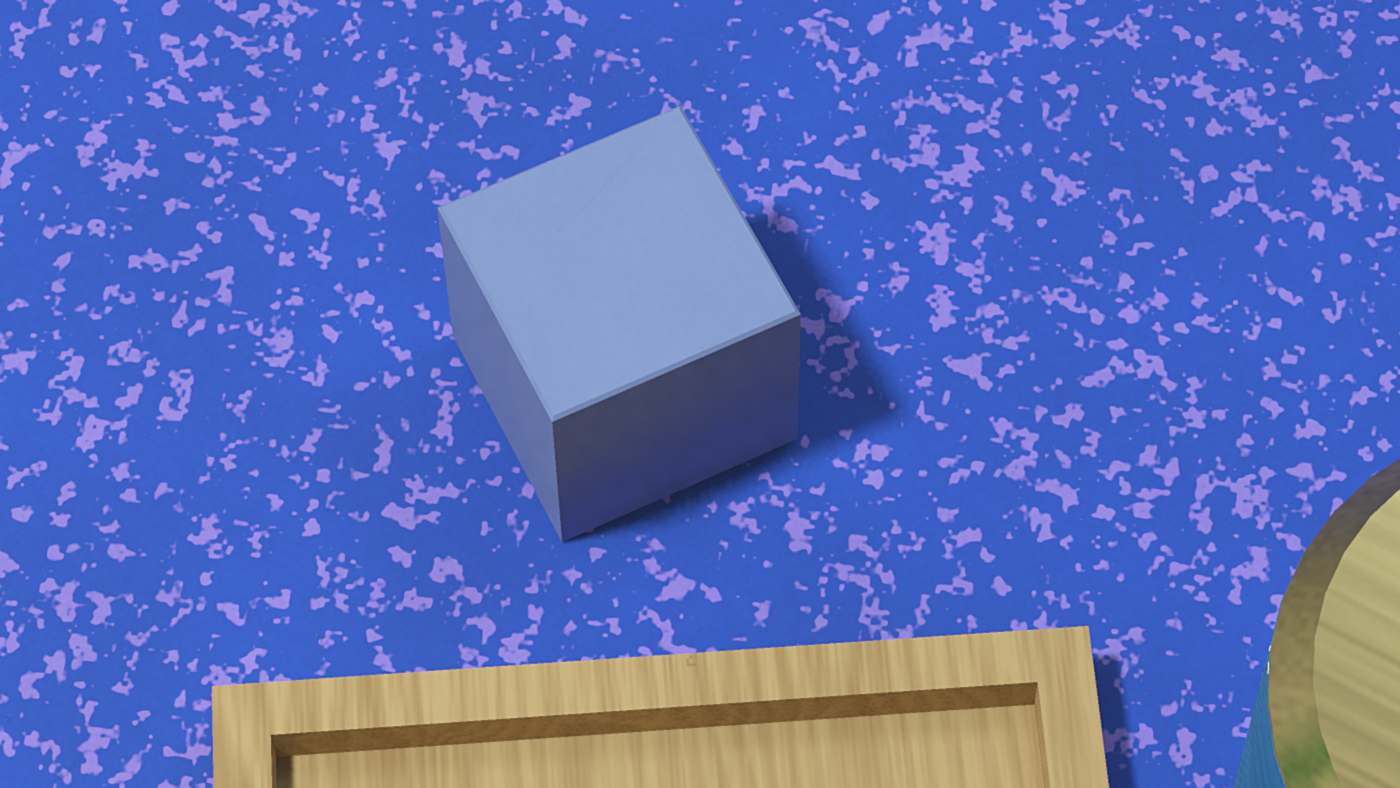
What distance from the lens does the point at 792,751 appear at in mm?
554

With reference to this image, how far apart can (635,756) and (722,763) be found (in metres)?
0.01

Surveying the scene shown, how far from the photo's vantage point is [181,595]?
0.57m

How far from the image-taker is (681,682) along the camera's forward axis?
0.55 m

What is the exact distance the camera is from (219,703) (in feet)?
1.80

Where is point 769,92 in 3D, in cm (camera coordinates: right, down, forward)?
(1.0, -4.3, 60.5)

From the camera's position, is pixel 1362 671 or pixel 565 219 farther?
pixel 565 219

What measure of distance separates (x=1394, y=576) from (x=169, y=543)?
0.650 feet

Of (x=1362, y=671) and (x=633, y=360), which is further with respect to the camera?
(x=633, y=360)

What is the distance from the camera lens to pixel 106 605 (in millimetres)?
568

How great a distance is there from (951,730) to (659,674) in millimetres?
39

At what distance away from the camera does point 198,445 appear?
1.900ft

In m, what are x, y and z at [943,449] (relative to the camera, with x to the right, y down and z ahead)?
(0.033, 0.007, 0.578)

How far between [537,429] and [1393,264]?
124 millimetres

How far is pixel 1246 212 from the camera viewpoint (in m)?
0.59

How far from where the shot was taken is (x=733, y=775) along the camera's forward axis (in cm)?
55.2

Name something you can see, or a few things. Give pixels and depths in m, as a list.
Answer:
- cube (622,322): 0.547 m
